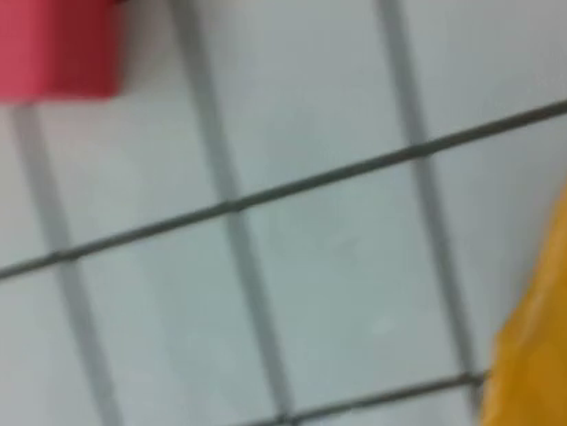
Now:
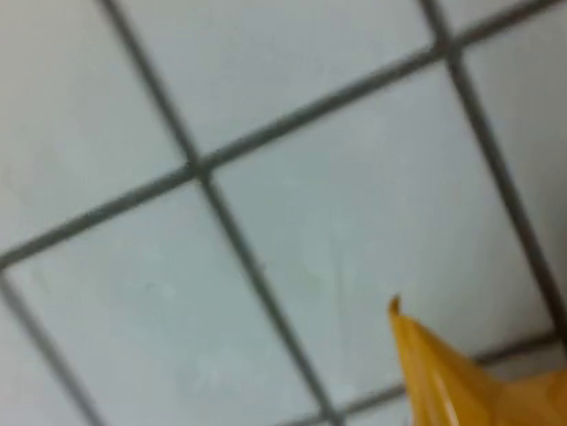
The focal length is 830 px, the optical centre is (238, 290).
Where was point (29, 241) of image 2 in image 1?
[257, 194]
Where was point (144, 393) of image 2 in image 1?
[316, 338]
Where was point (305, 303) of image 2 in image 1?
[469, 277]
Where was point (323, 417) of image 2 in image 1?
[462, 380]
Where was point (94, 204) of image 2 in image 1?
[317, 171]
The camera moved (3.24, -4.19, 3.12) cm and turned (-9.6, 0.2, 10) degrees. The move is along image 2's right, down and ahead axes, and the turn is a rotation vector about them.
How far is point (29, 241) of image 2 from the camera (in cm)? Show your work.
Same point in image 1: (257, 194)
Lens distortion: small
Corrected for the turn = (257, 194) rotated by (9.6, -0.2, -10) degrees = (225, 48)
Disparity in x = 225 - 29 = 196 px
Pixels from centre = 225 - 238 = -13 px
Depth = (focal length × move right - pixels from centre × move ahead) / disparity = (830 × 3.24 - (-13) × 3.12) / 196 = (2689.2 - (-40.56)) / 196 = 2729.76 / 196 = 13.9 cm
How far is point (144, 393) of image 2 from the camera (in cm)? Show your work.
Same point in image 1: (316, 338)
Lens distortion: small
Corrected for the turn = (316, 338) rotated by (9.6, -0.2, -10) degrees = (309, 185)
Disparity in y = 185 - 393 = -208 px
Pixels from centre = 185 - 290 = -105 px
Depth = (focal length × move down - pixels from centre × move ahead) / disparity = (830 × (-4.19) - (-105) × 3.12) / (-208) = (-3477.7 - (-327.6)) / (-208) = -3150.1 / (-208) = 15.1 cm
